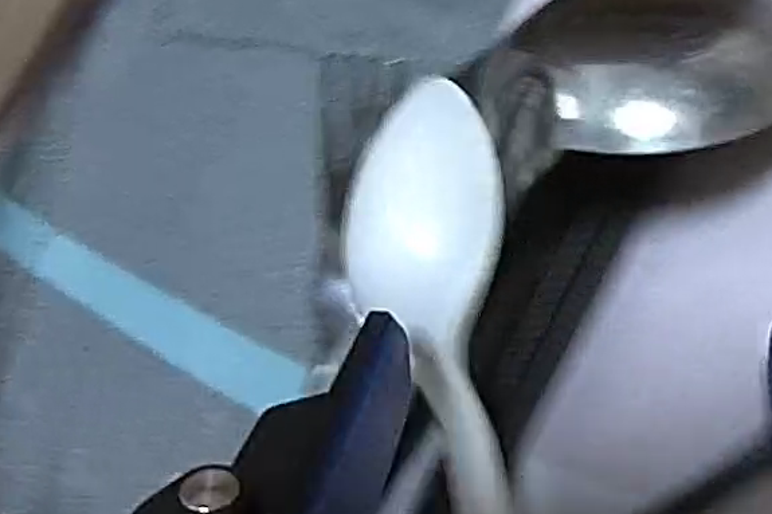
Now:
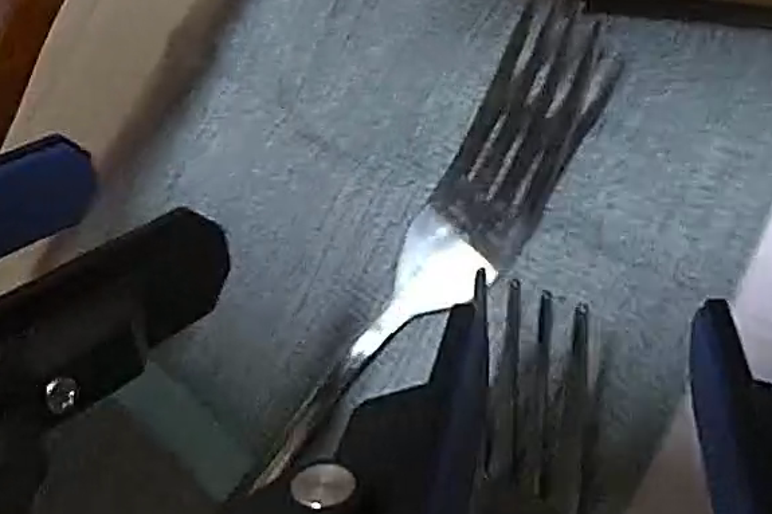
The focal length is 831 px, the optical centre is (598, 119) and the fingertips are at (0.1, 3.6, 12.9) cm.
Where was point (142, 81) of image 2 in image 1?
[46, 16]
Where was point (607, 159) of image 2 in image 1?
out of view
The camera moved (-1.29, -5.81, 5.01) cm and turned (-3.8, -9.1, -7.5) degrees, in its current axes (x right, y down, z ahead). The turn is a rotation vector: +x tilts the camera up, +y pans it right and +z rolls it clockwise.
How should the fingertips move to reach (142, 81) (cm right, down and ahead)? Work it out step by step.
Same point in image 1: (46, 16)
Lens distortion: too large to triangulate
Depth by eye ≈ 18.8 cm
Right of the camera ≈ -11.6 cm
Down from the camera ≈ -1.0 cm
Offset = (right, down, depth) - fingertips = (-11.6, -1.0, 18.8) - (0.1, 3.6, 12.9) = (-11.7, -4.6, 5.9) cm
If I closed now, would that point be between the fingertips? no
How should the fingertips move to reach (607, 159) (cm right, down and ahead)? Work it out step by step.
Same point in image 1: out of view, so can't triangulate
Depth by eye ≈ 15.7 cm
Right of the camera = (x - centre x) * depth / focal length = (607 - 598) * 15.7 / 831 = 0.2 cm
Down from the camera = (y - centre y) * depth / focal length = (159 - 119) * 15.7 / 831 = 0.8 cm
Offset = (right, down, depth) - fingertips = (0.2, 0.8, 15.7) - (0.1, 3.6, 12.9) = (0.1, -2.8, 2.8) cm
If I closed now, would that point be between the fingertips? no
